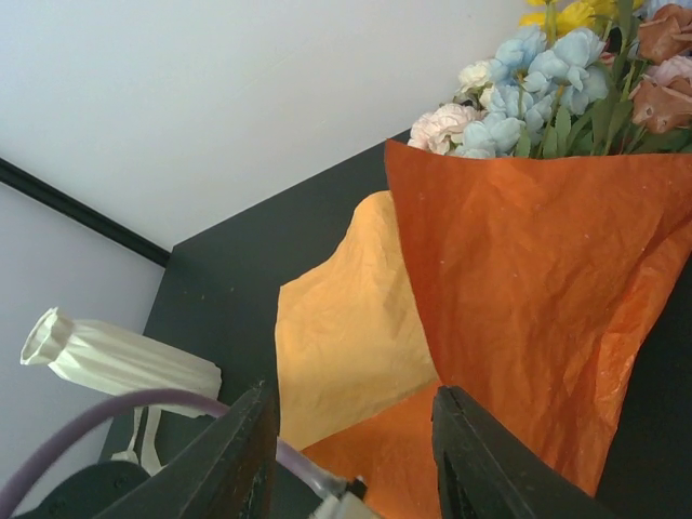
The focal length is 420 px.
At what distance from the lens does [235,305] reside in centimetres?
69.6

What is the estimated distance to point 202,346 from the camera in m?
0.699

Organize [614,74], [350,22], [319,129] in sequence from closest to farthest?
[614,74], [350,22], [319,129]

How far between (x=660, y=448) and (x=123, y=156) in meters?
0.824

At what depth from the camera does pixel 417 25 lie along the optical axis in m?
0.512

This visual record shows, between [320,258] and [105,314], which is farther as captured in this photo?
[105,314]

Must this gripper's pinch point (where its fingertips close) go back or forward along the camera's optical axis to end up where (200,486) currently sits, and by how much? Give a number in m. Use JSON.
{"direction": "back", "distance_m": 0.040}

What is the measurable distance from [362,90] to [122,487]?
54.5cm

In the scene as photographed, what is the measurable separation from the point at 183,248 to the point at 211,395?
0.429 m

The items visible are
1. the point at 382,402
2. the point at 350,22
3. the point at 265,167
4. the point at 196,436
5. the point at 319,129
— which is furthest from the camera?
the point at 265,167

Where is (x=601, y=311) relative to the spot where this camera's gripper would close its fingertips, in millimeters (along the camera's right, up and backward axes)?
(175, -2, -192)

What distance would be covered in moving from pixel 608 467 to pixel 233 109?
2.046 feet

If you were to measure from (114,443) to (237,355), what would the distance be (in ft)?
1.023

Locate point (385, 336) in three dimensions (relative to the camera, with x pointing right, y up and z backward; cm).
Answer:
(4.6, -7.9, -44.4)

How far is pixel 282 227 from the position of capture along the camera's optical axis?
2.357 ft

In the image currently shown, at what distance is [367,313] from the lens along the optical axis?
47.1 cm

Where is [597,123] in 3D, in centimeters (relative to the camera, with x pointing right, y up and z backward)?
(21.5, 11.5, -35.2)

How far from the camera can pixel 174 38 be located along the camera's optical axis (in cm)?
55.2

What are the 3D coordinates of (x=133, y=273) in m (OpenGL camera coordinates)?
(-0.468, -0.027, -0.946)

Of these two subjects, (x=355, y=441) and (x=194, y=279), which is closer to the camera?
(x=355, y=441)

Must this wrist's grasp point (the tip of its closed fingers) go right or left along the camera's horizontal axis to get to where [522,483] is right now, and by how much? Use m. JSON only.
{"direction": "right", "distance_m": 0.021}

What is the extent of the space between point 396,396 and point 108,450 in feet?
1.909

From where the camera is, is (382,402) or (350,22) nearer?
(382,402)

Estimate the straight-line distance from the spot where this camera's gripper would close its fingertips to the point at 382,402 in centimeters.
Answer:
36.0

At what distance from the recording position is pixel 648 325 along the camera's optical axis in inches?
11.42

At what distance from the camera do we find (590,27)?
0.396 metres

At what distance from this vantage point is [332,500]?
186 mm
